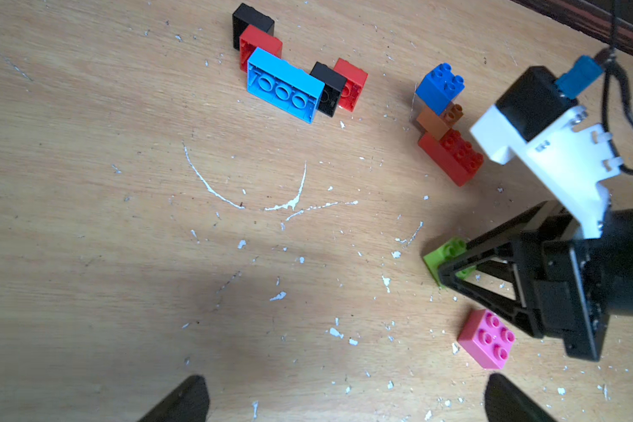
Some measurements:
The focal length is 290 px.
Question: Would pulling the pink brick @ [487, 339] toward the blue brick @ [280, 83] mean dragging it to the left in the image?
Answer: Yes

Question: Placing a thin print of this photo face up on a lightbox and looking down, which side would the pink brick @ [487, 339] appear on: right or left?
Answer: Right

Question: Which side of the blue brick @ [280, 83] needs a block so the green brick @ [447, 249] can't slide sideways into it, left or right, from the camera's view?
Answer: Right

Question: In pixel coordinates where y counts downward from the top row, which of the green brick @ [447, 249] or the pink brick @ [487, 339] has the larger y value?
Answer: The pink brick

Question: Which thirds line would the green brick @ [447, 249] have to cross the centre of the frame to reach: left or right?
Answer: Left

